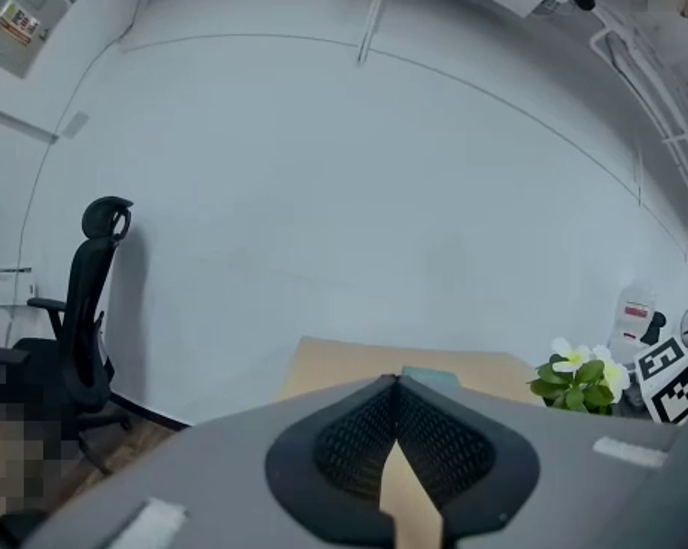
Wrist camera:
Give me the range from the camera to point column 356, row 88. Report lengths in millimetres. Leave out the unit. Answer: 839
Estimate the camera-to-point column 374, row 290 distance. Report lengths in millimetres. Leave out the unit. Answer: 916
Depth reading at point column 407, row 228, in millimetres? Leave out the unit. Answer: 895
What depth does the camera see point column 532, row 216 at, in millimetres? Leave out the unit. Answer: 894
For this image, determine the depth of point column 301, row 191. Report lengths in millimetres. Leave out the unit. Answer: 878
